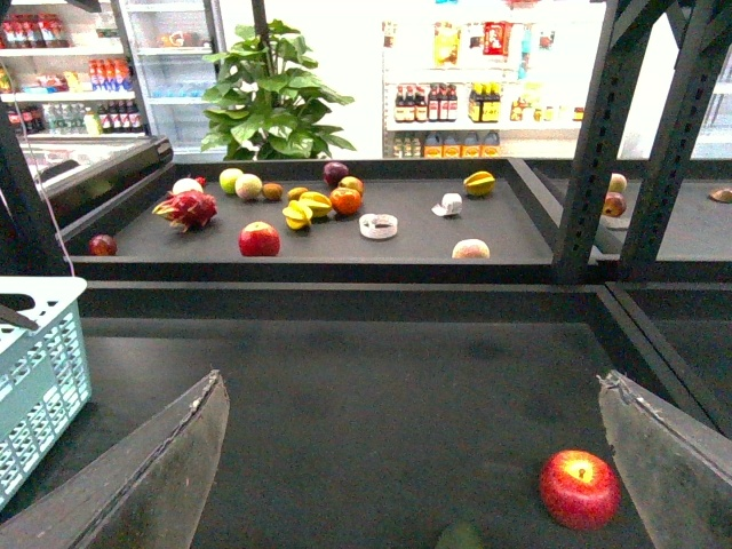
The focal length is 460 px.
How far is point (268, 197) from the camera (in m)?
1.356
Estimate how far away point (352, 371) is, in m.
0.718
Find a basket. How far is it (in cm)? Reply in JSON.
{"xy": [44, 372], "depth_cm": 54.6}
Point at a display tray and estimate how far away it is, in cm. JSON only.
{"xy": [400, 411], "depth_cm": 64.5}
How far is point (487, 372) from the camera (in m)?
0.711
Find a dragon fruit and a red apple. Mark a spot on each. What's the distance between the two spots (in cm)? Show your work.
Dragon fruit: pixel (191, 208), depth: about 114.0 cm
Red apple: pixel (257, 237), depth: about 100.3 cm
Offset in the image plane: about 21.8 cm
Depth offset = 114.0 - 100.3 = 13.7 cm
Total distance = sqrt(offset in the image plane^2 + depth offset^2) = sqrt(21.8^2 + 13.7^2) = 25.7 cm
